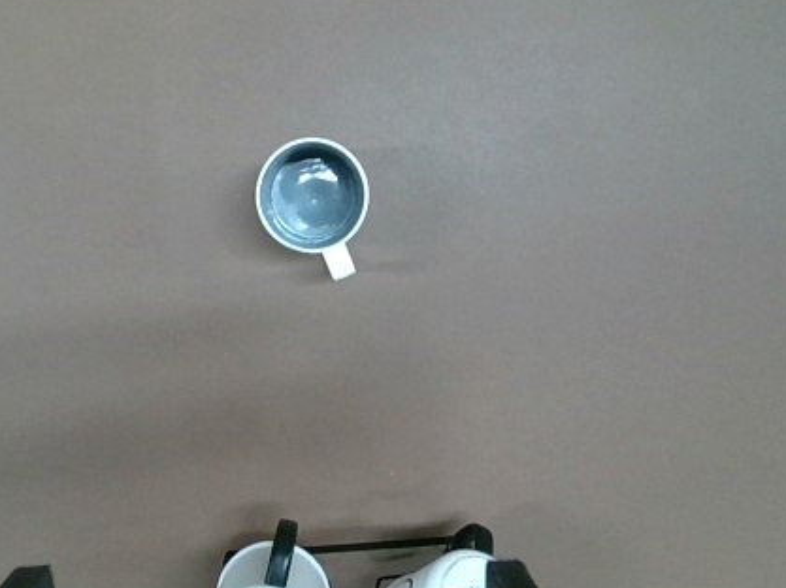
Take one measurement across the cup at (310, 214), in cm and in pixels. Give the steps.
Real span ~ 8.6 cm
Edge pixels: (288, 250), (350, 153)
Span in the image = sqrt((350 - 288)**2 + (250 - 153)**2) = 115 px
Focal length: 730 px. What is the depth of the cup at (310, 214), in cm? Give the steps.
Distance from the camera = focal length * real span / span in the image = 730 * 8.6 / 115 = 54.6 cm
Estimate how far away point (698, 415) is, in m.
0.62
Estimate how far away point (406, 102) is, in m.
0.59
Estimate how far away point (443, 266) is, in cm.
60.6
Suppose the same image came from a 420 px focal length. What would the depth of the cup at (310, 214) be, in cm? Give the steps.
Distance from the camera = focal length * real span / span in the image = 420 * 8.6 / 115 = 31.4 cm
